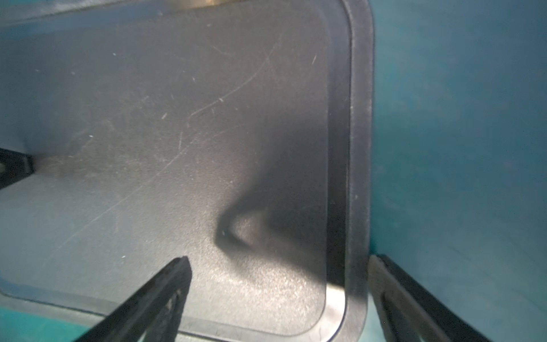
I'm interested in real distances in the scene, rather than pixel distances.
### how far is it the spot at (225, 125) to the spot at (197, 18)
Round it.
Around 6 cm.

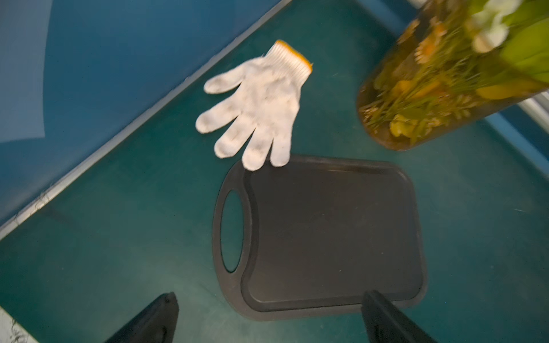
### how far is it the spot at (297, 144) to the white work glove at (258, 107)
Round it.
Around 8 cm.

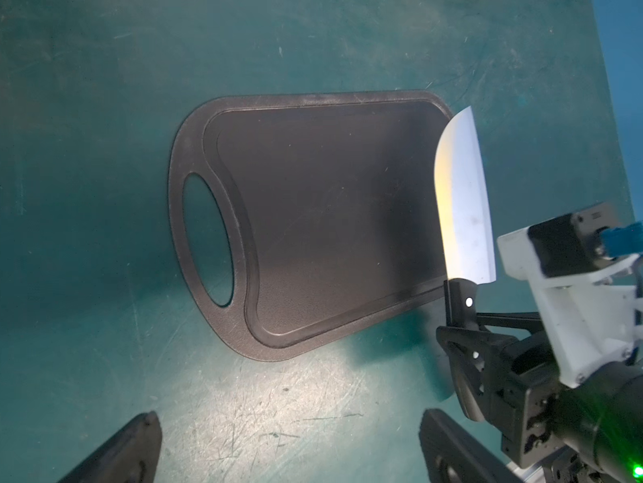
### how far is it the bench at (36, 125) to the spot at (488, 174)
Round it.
Around 42 cm.

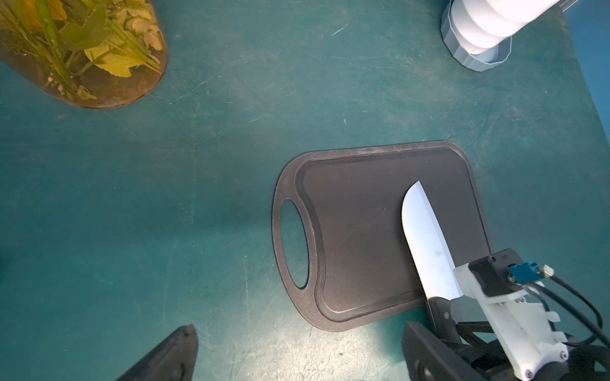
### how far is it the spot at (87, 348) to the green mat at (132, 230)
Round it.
Around 10 cm.

